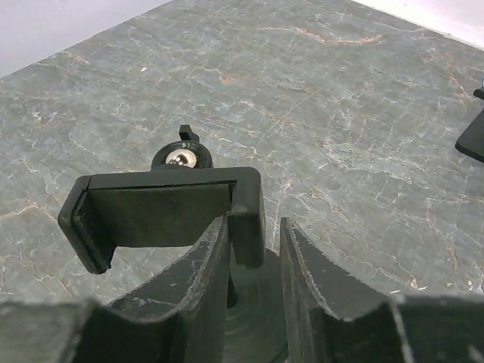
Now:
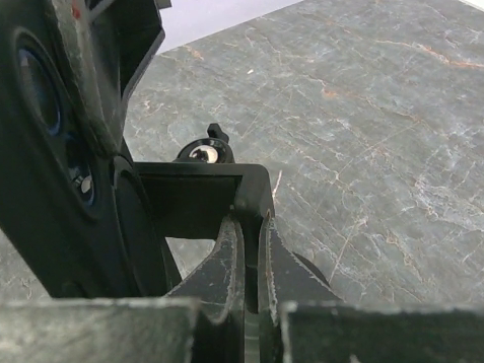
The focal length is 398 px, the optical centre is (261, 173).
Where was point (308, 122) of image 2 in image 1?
[215, 108]
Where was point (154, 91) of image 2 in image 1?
[41, 101]
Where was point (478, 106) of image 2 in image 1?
[357, 74]
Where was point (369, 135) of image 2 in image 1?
[274, 111]
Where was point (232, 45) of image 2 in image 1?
[117, 45]
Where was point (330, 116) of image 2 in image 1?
[233, 99]
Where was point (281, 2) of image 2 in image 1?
[155, 1]
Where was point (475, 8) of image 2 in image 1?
out of view
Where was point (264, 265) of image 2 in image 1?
on the gripper
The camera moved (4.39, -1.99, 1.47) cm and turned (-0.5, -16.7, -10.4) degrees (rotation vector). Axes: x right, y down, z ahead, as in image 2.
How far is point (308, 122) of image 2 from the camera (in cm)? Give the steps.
Same point in image 1: (215, 108)
Lens distortion: small
Without the rotation = (215, 108) rotated by (0.5, 16.7, 10.4) degrees = (344, 107)
Shift in x = 344 - 308 = 36 px
Pixels from centre = 344 - 261 = 83 px
Depth = (focal length * move right - pixels from centre * move ahead) / shift = (398 * 4.39 - 83 * 1.47) / 36 = (1747.22 - 122.01) / 36 = 1625.21 / 36 = 45.1 cm
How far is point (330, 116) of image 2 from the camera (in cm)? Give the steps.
Same point in image 1: (233, 99)
Lens distortion: small
Without the rotation = (233, 99) rotated by (0.5, 16.7, 10.4) degrees = (365, 100)
Shift in x = 365 - 330 = 35 px
Pixels from centre = 365 - 261 = 104 px
Depth = (focal length * move right - pixels from centre * move ahead) / shift = (398 * 4.39 - 104 * 1.47) / 35 = (1747.22 - 152.88) / 35 = 1594.34 / 35 = 45.6 cm
